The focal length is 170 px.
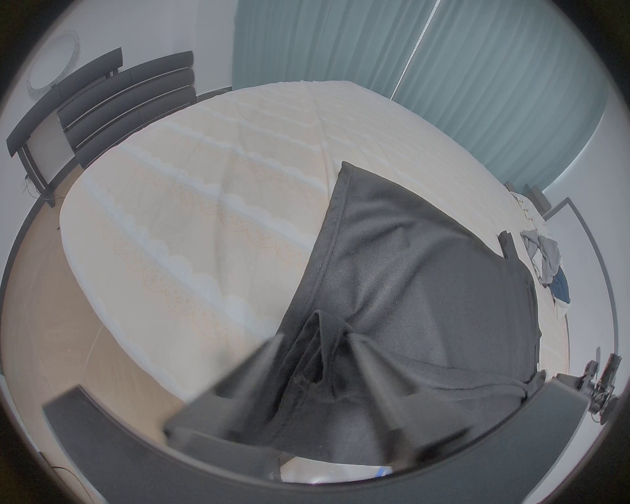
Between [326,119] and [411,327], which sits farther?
[326,119]

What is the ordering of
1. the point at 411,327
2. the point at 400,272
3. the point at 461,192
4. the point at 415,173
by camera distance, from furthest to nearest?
1. the point at 461,192
2. the point at 415,173
3. the point at 400,272
4. the point at 411,327

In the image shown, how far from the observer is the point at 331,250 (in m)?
0.145

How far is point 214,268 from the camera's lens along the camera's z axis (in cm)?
11.7

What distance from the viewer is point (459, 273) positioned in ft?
0.563

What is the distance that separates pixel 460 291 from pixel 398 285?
4.00 inches

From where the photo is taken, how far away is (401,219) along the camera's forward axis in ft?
0.601

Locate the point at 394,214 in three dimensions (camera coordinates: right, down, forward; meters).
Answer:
(0.093, -0.044, 0.184)

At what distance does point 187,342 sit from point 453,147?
115.4 cm

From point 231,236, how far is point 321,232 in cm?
7.8

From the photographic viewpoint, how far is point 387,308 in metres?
0.129

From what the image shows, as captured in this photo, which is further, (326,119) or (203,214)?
(326,119)

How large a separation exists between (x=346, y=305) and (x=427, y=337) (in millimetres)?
86

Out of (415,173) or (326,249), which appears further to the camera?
(415,173)

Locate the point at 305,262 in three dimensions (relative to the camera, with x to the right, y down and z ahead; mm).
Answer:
(-7, 8, 138)

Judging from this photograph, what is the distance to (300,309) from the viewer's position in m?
0.117

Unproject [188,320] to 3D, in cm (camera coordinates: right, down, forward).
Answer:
(-8.7, 4.7, 9.6)

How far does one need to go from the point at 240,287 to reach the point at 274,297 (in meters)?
0.026

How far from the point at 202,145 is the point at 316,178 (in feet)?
0.535

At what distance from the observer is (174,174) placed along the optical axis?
0.484 ft

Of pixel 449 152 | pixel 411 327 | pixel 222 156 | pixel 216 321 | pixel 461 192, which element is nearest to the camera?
pixel 216 321

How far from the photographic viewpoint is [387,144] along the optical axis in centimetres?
31.4

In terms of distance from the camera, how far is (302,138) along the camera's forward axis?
236mm
